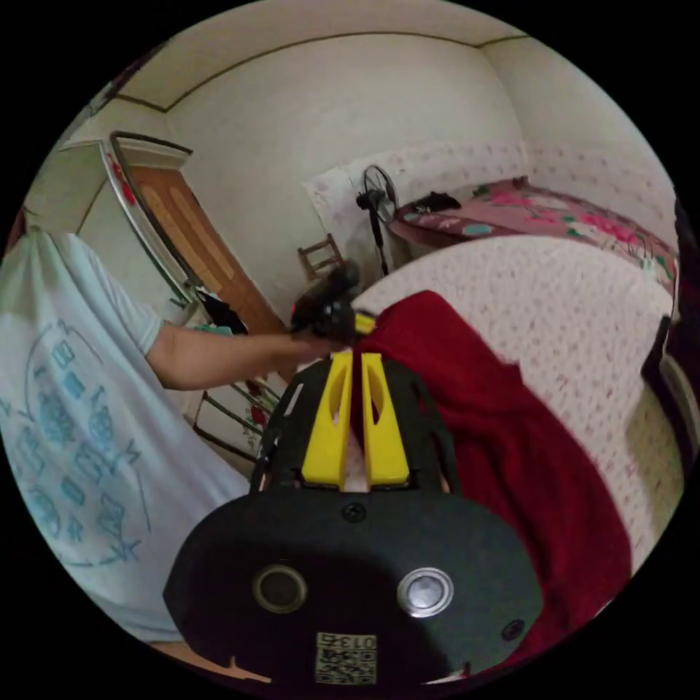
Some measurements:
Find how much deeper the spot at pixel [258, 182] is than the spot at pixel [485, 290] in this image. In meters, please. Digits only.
0.81
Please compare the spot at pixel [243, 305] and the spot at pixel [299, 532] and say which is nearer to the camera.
spot at pixel [299, 532]
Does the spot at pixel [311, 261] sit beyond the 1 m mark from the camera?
Yes.
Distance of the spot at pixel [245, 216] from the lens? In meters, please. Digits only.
1.41
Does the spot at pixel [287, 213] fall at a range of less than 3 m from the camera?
Yes.
